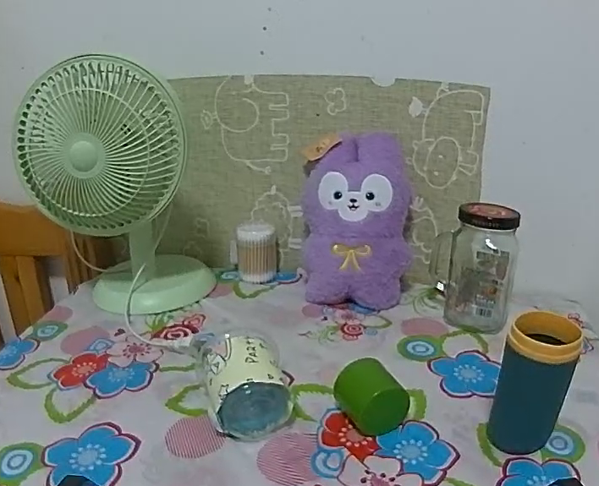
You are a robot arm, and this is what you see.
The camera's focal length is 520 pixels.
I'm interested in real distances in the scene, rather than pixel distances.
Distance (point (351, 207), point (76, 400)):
38 cm
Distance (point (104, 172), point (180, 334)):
21 cm
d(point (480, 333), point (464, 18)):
40 cm
